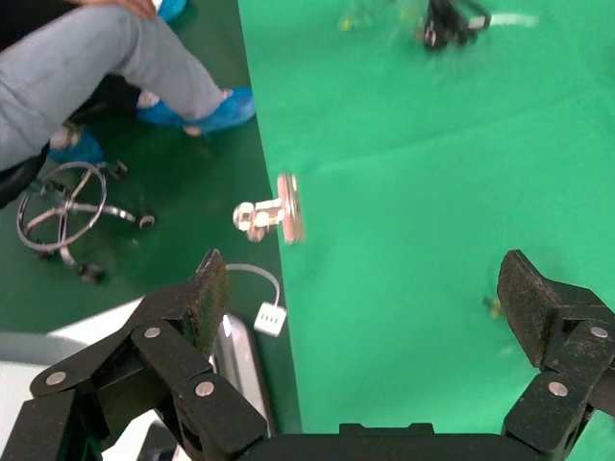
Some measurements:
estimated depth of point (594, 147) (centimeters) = 36.5
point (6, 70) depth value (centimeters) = 97.5
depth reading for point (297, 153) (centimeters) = 45.1
